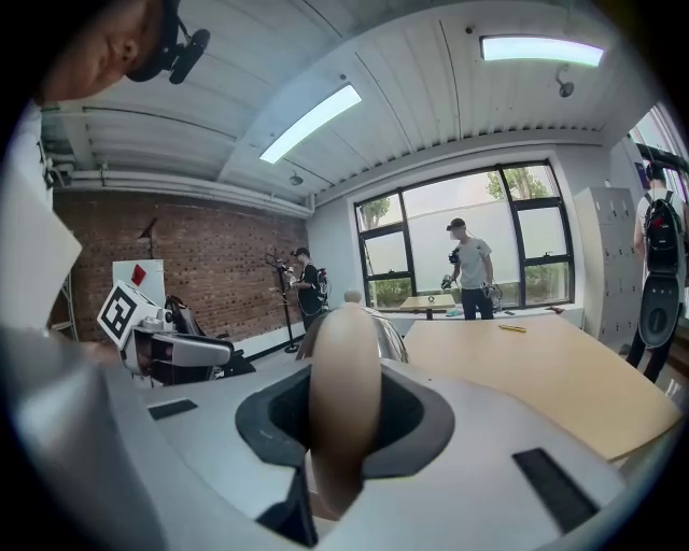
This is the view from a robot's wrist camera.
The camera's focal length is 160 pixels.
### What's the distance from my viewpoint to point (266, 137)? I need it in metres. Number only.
1.43

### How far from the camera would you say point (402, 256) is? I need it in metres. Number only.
2.67

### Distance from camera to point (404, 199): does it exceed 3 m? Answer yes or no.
No

